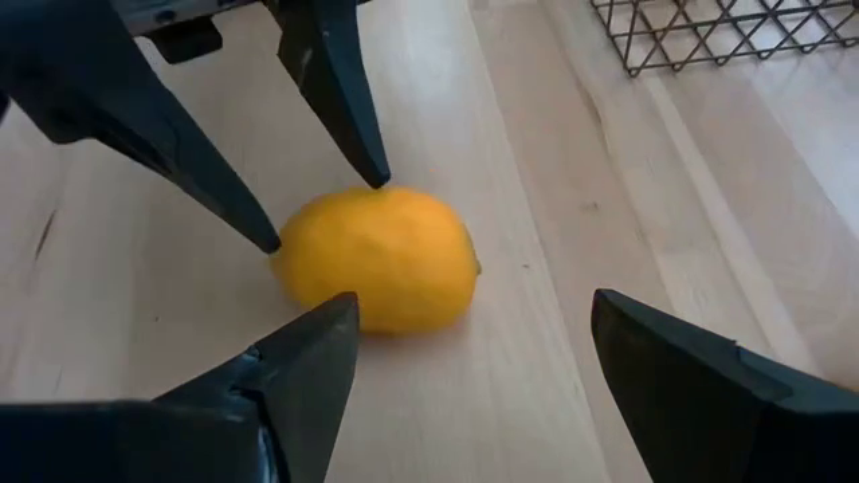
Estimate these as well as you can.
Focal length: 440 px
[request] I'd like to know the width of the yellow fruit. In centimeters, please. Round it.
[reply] 5
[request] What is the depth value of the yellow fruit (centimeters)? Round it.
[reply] 15
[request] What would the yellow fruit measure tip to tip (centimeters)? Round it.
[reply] 8
